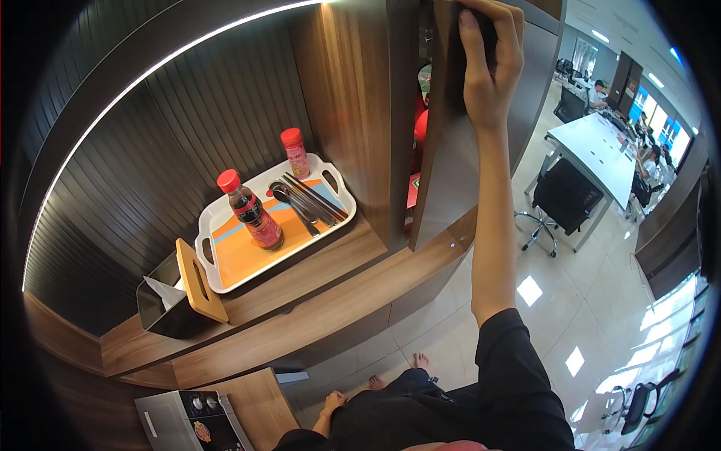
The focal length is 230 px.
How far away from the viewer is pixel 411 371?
918mm

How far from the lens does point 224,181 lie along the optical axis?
0.958 feet

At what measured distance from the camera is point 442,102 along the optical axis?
0.611ft

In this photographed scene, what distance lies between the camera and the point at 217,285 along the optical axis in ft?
1.302

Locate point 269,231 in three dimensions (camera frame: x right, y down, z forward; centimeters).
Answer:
(-17.9, 1.4, 40.6)

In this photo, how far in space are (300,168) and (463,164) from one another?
385 millimetres

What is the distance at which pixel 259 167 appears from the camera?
1.851 feet

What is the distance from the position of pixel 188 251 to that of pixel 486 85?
56.1 cm

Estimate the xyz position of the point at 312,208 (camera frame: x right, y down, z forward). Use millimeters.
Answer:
(-117, -36, 508)

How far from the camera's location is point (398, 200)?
33.8 cm

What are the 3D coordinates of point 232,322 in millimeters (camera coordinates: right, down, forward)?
(-263, 197, 374)

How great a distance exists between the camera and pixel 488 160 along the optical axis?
210 mm

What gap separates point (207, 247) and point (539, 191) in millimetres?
1978

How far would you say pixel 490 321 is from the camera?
0.852ft

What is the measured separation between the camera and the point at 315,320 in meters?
0.771
